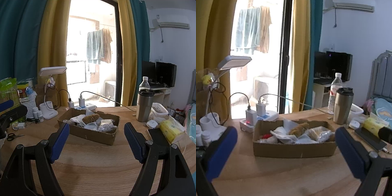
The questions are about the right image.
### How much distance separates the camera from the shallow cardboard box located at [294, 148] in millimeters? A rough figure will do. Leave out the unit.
334

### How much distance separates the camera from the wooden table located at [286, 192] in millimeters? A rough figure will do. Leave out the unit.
238

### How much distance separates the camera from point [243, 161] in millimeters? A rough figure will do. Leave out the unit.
317

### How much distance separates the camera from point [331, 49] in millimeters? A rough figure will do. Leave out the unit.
2057

